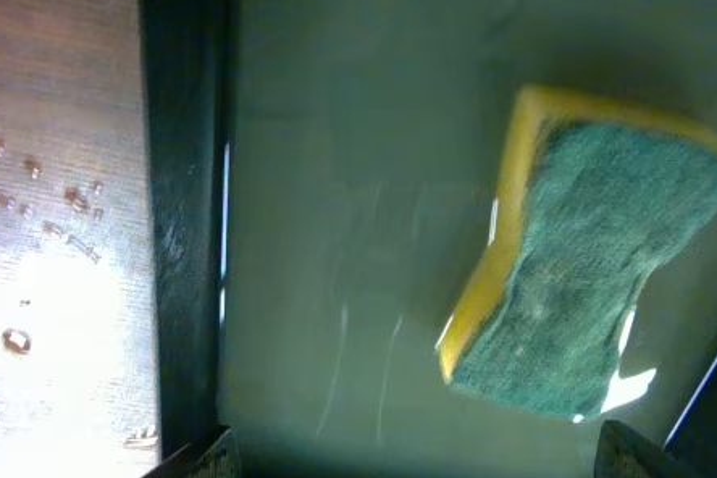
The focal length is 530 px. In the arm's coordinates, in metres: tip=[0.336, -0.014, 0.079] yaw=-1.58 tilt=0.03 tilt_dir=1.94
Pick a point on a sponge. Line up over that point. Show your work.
Sponge: pixel (619, 175)
Spot straight below the gripper: (426, 252)
Error right in the image ≈ 0.049 m
Error up in the image ≈ 0.034 m
Image right, in the arm's axes = (cos(yaw), sin(yaw)) = (cos(-1.58), sin(-1.58)) = (-0.009, -1.000)
Image up, in the arm's axes = (-sin(yaw), cos(yaw)) = (1.000, -0.009)
Move = error right × image right + error up × image up = 0.049 × (-0.009, -1.000) + 0.034 × (1.000, -0.009) = (0.034, -0.049) m
New position = tip + move = (0.336, -0.014) + (0.034, -0.049) = (0.370, -0.063) m
Distance to move = √(0.034² + (-0.049)²) = 0.060 m
Lined up to begin with (within 0.02 m)? 0.060 ≥ 0.02, so no
